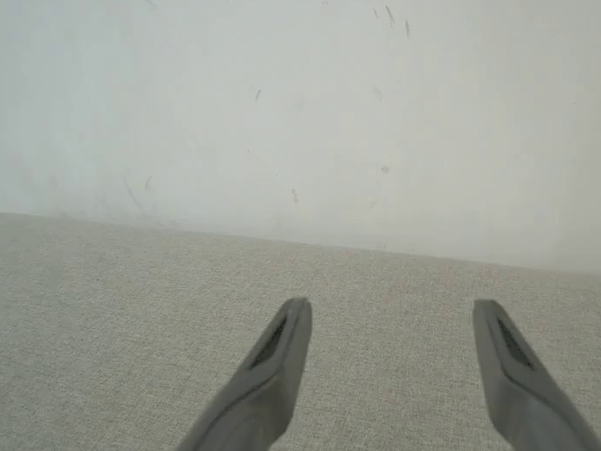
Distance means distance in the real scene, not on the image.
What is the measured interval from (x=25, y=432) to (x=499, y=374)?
0.279 metres

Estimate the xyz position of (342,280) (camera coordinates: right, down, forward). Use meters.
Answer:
(0.036, 0.048, 0.376)

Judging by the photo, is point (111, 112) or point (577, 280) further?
point (111, 112)

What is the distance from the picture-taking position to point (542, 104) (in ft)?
1.328

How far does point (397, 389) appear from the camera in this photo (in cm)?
25.2

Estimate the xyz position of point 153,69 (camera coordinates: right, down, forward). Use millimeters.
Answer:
(-173, -187, 577)

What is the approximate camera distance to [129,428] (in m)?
0.254

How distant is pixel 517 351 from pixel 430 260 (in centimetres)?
33.5

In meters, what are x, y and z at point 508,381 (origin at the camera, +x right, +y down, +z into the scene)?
(0.040, 0.030, 0.075)

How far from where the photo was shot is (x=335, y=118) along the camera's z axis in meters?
0.508

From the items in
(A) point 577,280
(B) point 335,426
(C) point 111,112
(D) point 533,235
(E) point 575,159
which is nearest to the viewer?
(B) point 335,426

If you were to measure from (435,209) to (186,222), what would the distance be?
0.375 meters

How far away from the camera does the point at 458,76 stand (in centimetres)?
42.8

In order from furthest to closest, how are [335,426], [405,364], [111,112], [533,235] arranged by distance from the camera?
1. [111,112]
2. [533,235]
3. [405,364]
4. [335,426]

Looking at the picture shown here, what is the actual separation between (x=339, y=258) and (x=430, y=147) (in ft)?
0.567

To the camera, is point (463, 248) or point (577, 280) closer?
point (577, 280)

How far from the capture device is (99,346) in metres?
0.320

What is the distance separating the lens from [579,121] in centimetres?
39.7

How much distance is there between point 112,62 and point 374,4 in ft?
1.117

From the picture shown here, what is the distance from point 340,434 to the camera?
0.228 meters

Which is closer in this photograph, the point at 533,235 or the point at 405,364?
the point at 405,364

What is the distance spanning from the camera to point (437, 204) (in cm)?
50.7

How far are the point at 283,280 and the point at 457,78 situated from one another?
27.1cm
